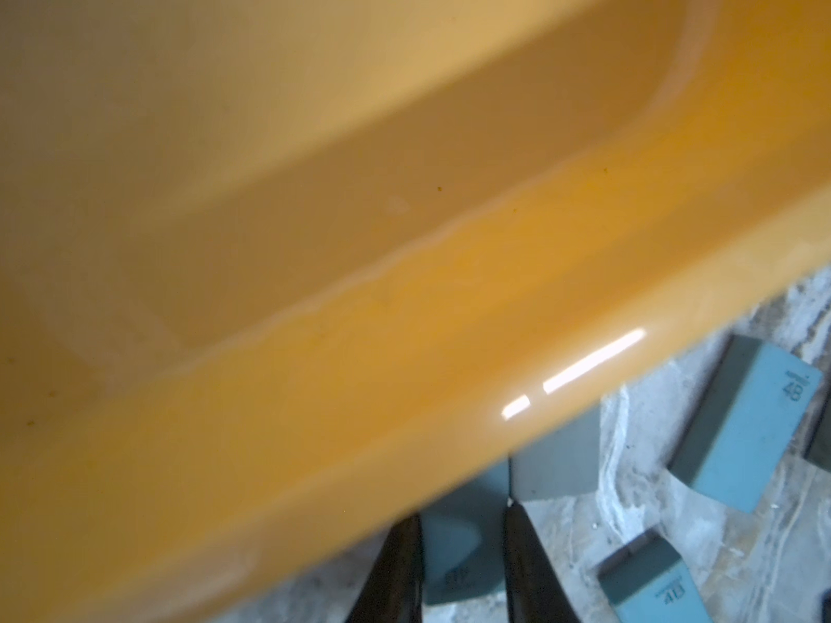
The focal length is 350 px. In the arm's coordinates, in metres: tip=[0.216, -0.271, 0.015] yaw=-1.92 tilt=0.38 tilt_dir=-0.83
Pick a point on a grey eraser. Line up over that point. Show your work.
Grey eraser: at (555, 468)
Where the gripper would land: (465, 522)
Error right in the picture ≈ 0.021 m
Error up in the picture ≈ 0.017 m
Picture right, in the arm's axes = (cos(yaw), sin(yaw)) = (cos(-1.92), sin(-1.92)) = (-0.342, -0.940)
Picture up, in the arm's axes = (-sin(yaw), cos(yaw)) = (0.940, -0.342)
Move = error right × picture right + error up × picture up = 0.021 × (-0.342, -0.940) + 0.017 × (0.940, -0.342) = (0.009, -0.026) m
Goal = tip + move = (0.216, -0.271) + (0.009, -0.026) = (0.225, -0.297) m
Length of the move = √(0.009² + (-0.026)²) = 0.028 m
Lined up already (within 0.02 m)? 0.028 ≥ 0.02, so no
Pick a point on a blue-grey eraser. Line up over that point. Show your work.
Blue-grey eraser: at (763, 386)
Where the gripper would land: (465, 522)
Error right in the picture ≈ 0.081 m
Error up in the picture ≈ 0.034 m
Picture right, in the arm's axes = (cos(yaw), sin(yaw)) = (cos(-1.92), sin(-1.92)) = (-0.342, -0.940)
Picture up, in the arm's axes = (-sin(yaw), cos(yaw)) = (0.940, -0.342)
Move = error right × picture right + error up × picture up = 0.081 × (-0.342, -0.940) + 0.034 × (0.940, -0.342) = (0.004, -0.088) m
Goal = tip + move = (0.216, -0.271) + (0.004, -0.088) = (0.220, -0.359) m
Length of the move = √(0.004² + (-0.088)²) = 0.088 m
Lined up already (within 0.02 m)? 0.088 ≥ 0.02, so no
